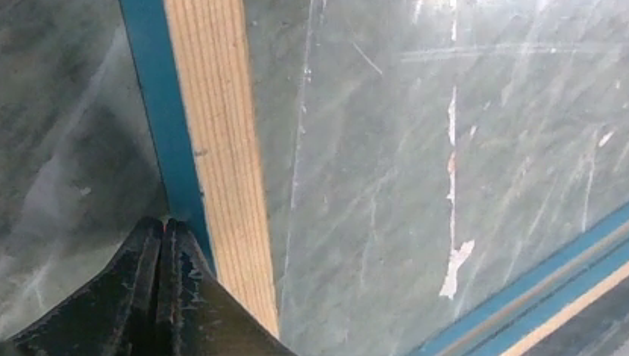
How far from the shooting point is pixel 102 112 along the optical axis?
125 millimetres

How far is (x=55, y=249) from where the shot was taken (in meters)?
0.136

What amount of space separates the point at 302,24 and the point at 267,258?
6.1cm

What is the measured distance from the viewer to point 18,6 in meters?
0.102

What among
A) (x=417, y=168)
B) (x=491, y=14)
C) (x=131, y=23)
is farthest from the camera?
(x=417, y=168)

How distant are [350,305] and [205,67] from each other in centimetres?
13.1

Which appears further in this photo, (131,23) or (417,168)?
(417,168)

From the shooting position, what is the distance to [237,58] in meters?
0.131

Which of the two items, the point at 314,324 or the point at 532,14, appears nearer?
the point at 532,14

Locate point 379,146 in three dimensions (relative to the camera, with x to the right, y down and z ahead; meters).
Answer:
(0.017, -0.009, 0.192)

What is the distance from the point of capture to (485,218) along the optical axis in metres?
0.261

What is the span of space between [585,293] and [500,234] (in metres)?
0.099

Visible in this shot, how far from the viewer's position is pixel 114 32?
0.117 m

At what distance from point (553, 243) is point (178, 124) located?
9.21 inches

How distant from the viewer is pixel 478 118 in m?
0.217

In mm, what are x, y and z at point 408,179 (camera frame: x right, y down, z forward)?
(28, 0, 211)

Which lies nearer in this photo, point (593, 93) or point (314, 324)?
point (314, 324)

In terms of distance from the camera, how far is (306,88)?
0.159 metres

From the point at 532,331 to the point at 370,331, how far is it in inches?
4.42

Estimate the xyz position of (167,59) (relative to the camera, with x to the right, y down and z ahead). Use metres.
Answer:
(-0.028, -0.022, 0.121)

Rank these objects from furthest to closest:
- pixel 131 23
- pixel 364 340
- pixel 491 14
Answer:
pixel 364 340 → pixel 491 14 → pixel 131 23

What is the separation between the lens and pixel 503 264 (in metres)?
0.297

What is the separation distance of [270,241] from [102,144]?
68 millimetres
